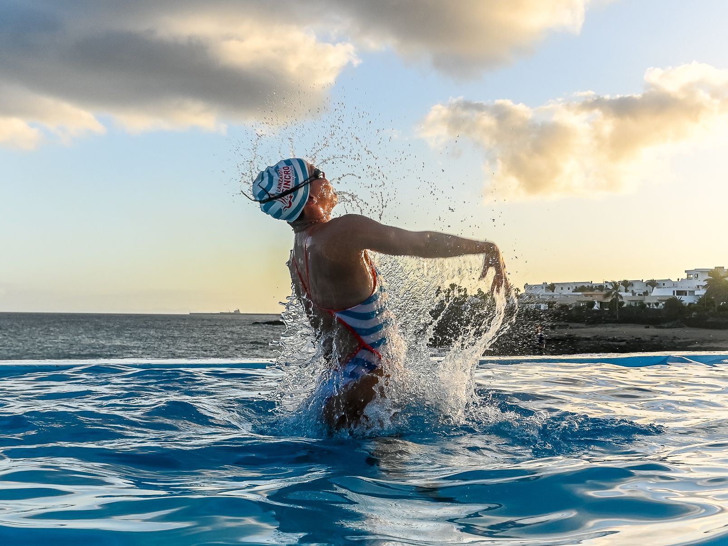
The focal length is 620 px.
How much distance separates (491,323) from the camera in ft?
16.1

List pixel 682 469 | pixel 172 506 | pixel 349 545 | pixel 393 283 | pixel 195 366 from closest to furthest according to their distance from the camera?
1. pixel 349 545
2. pixel 172 506
3. pixel 682 469
4. pixel 393 283
5. pixel 195 366

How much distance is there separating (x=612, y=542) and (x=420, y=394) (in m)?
2.64

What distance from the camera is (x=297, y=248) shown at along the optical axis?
4.53 m

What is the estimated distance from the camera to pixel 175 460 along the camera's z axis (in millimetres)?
3671

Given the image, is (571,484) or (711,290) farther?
(711,290)

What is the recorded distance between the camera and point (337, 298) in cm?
430

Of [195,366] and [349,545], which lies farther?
[195,366]

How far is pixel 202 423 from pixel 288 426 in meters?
0.71

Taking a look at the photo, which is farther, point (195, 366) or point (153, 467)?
point (195, 366)

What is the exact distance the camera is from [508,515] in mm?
2615

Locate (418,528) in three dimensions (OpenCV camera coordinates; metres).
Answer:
(0.21, 0.99, 2.41)

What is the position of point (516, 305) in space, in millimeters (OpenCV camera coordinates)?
(1108, 233, 4505)

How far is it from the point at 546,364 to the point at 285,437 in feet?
20.0

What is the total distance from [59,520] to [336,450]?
178 centimetres

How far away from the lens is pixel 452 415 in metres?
4.88

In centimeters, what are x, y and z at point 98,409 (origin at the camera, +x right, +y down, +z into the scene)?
(-222, 114, 523)

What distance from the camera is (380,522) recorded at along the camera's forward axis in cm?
247

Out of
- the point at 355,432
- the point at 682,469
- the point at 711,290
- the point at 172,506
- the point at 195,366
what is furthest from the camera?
the point at 711,290

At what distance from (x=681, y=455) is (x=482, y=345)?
1.91 m

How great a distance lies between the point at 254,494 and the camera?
2882 millimetres

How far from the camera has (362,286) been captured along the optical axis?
14.1 ft

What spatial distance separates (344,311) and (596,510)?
7.15 feet
